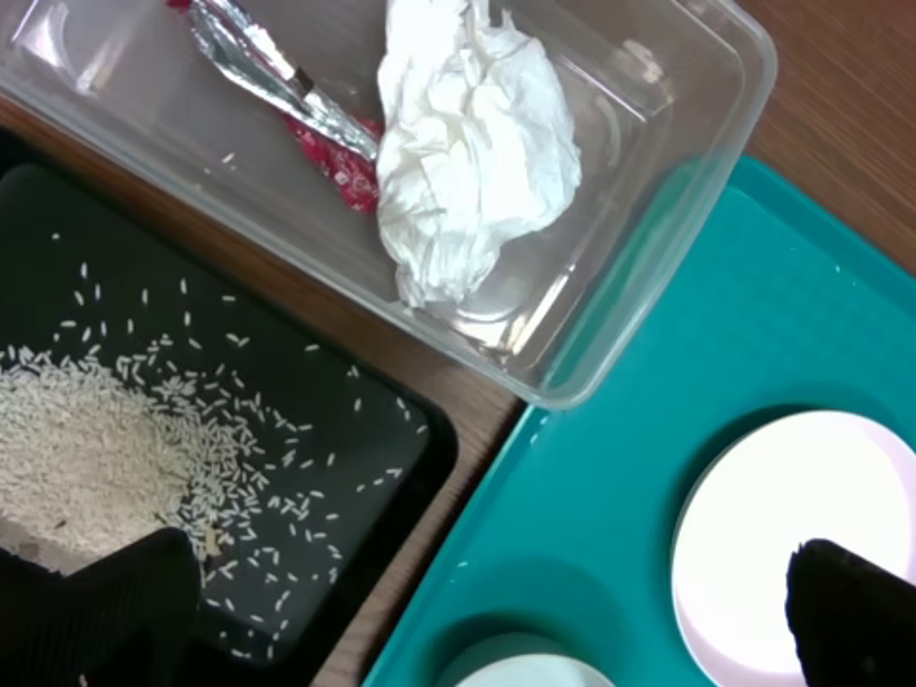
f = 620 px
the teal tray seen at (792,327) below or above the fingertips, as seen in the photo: above
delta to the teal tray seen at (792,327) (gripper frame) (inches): right 7; down 3; forward 11
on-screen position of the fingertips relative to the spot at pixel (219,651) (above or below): above
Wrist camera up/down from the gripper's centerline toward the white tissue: up
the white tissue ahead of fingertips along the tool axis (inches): 9
